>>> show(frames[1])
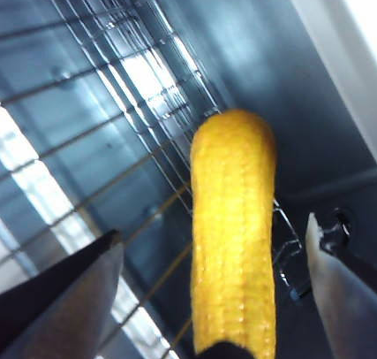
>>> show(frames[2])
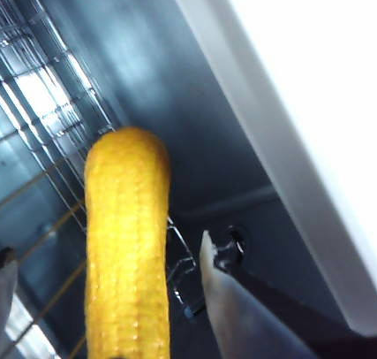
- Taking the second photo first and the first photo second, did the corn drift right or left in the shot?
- Right
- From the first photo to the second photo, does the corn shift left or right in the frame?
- Left
